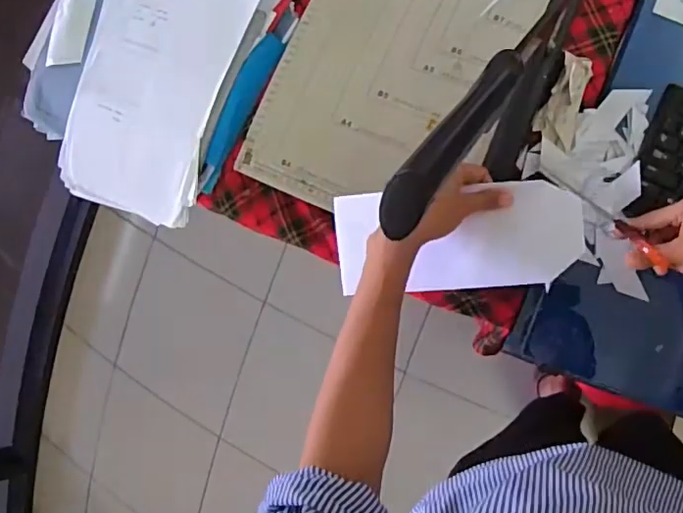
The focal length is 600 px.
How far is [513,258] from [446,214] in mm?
86

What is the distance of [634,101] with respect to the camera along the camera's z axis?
1.901 ft

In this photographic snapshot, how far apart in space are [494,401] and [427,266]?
94.7 cm

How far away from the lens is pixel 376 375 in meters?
0.459

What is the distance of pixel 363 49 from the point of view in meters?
0.649

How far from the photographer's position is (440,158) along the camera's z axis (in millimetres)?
282

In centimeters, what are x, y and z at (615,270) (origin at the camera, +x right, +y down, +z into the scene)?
(27.5, 1.7, 56.4)

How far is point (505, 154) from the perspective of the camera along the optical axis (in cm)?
58.7

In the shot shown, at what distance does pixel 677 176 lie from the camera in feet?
1.783

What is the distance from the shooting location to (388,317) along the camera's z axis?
0.479m

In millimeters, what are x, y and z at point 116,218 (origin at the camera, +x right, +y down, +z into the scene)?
(-660, -86, 1648)

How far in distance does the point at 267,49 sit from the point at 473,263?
0.360m

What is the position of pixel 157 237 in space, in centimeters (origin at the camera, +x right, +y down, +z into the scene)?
(-52.4, -4.0, 163.9)

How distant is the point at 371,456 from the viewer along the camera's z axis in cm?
44.3

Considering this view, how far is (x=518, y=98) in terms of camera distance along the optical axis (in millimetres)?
579
